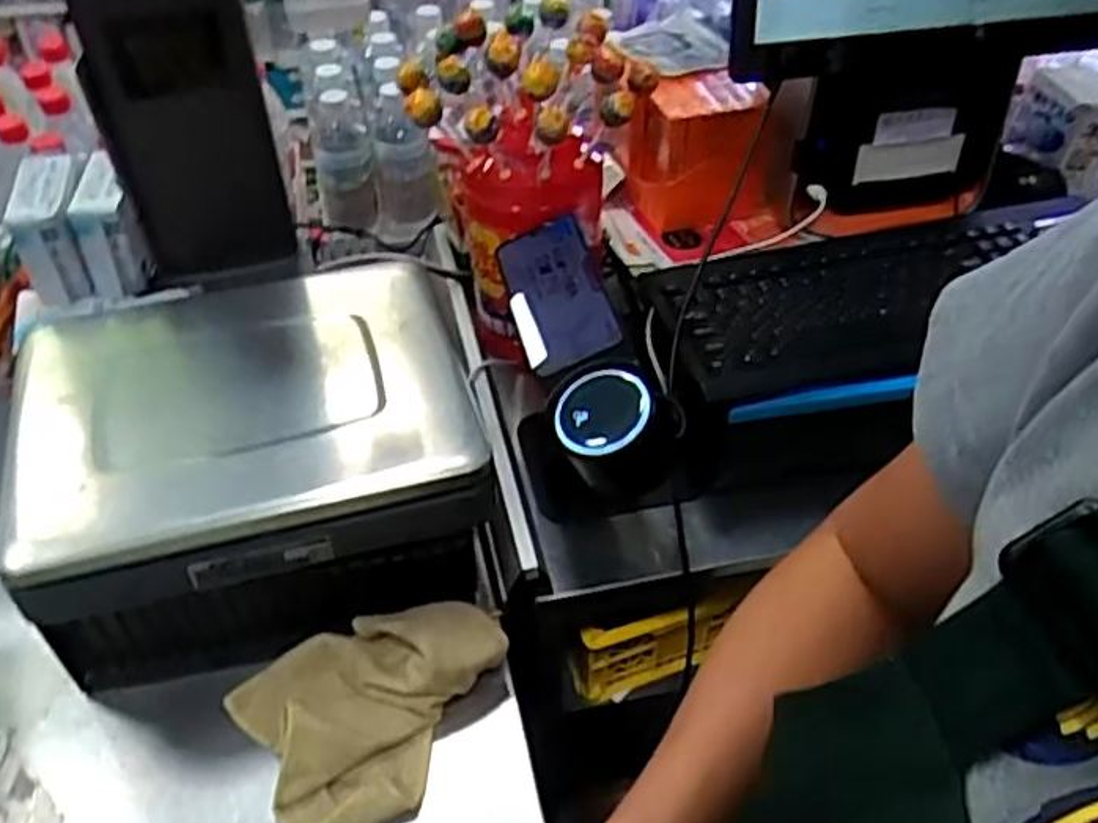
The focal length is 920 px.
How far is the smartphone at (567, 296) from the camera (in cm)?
73.7
